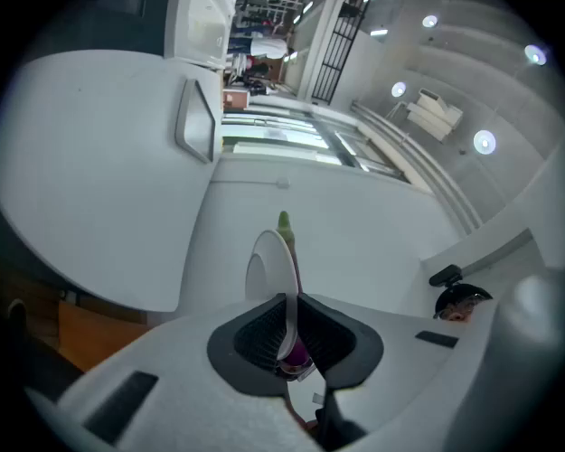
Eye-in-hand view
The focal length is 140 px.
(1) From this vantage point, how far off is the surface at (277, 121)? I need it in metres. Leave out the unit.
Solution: 2.522
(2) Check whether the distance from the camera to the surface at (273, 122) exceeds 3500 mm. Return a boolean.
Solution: false
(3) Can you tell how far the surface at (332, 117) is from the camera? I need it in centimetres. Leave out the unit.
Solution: 367.4
